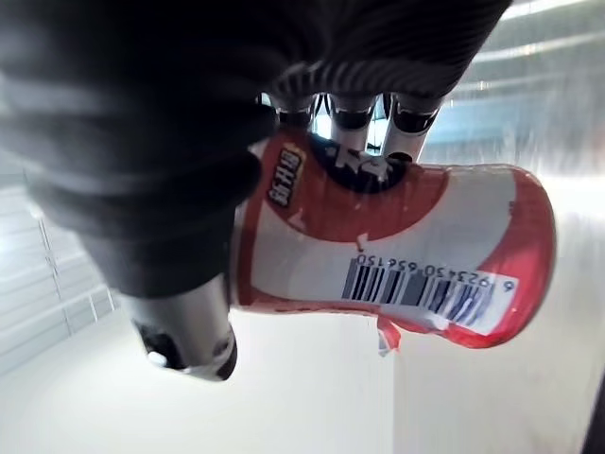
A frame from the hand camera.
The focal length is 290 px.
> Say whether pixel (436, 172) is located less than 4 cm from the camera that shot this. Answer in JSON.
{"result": false}
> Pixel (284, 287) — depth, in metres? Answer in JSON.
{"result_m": 0.087}
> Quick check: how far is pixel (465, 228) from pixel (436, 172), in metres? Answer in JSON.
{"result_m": 0.020}
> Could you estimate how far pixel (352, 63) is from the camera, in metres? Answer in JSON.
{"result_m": 0.070}
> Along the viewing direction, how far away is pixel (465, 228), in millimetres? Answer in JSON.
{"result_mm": 86}
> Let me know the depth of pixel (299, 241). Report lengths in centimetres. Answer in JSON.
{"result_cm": 8.4}
